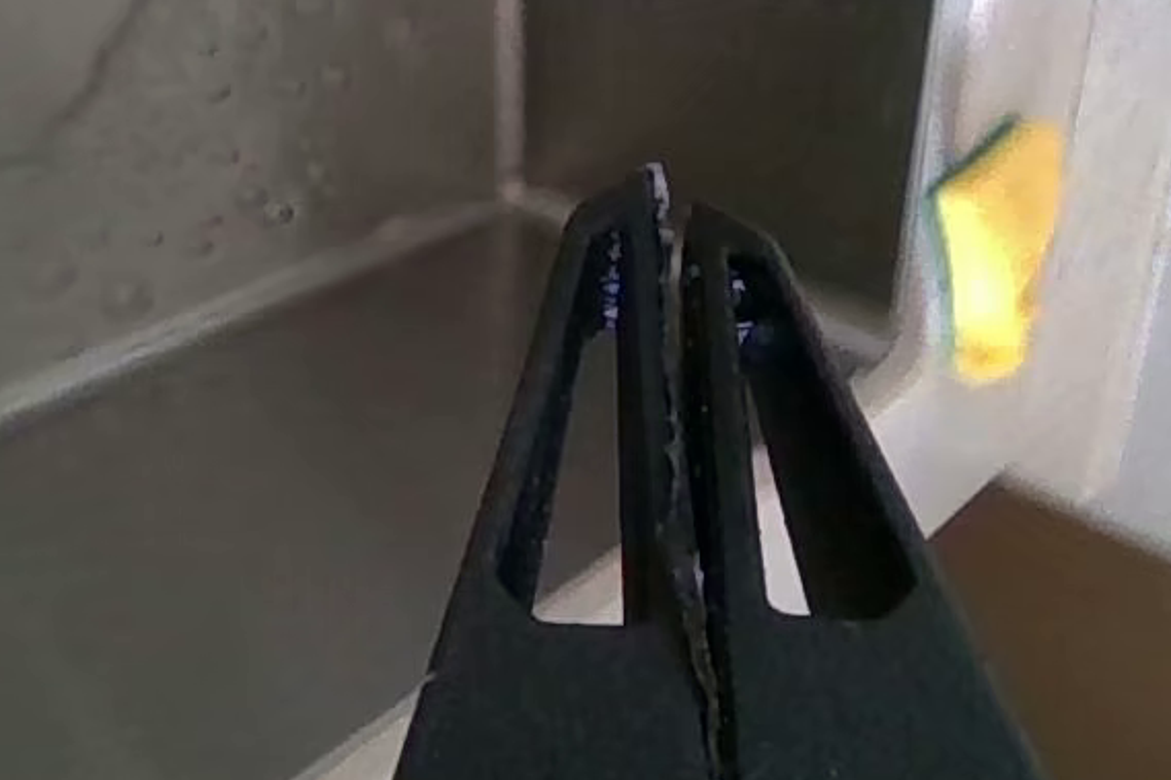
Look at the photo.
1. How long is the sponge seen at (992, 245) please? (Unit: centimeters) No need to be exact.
11 cm
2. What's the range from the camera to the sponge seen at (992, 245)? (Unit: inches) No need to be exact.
20 in
